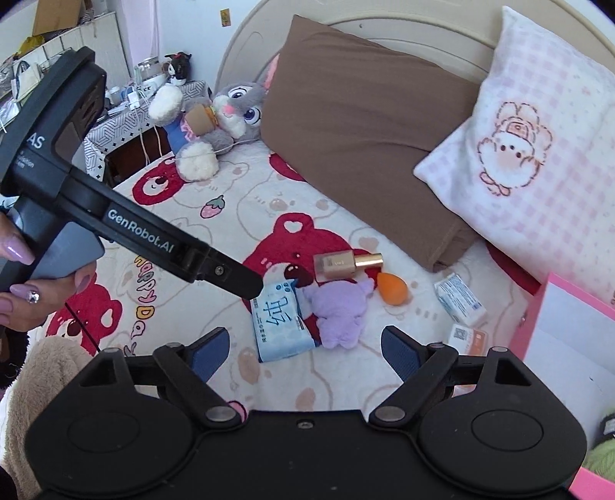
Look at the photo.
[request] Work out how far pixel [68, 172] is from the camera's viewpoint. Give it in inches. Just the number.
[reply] 3.7
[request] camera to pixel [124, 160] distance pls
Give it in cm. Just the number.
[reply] 114.5
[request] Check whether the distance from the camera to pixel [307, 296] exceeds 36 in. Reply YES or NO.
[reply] NO
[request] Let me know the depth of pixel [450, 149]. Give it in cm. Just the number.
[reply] 37.9
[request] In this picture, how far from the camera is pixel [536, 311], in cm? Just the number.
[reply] 24.3
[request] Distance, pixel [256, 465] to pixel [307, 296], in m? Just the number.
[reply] 0.391
